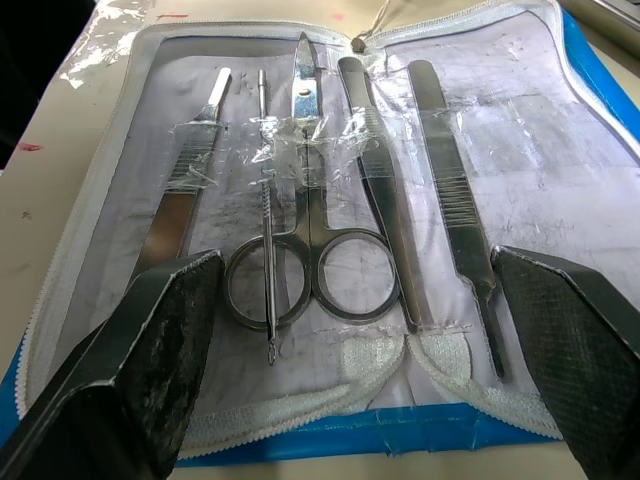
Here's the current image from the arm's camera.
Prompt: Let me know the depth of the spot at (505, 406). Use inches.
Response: approximately 3.0 inches

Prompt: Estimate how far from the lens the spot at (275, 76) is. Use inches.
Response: approximately 5.9 inches

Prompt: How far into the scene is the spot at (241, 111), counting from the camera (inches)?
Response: approximately 5.3 inches

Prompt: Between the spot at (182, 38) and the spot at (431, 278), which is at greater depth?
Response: the spot at (182, 38)

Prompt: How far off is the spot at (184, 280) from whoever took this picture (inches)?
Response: approximately 3.0 inches

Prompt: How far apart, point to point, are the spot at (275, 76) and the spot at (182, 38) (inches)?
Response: approximately 1.7 inches

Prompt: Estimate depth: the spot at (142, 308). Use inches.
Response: approximately 2.5 inches

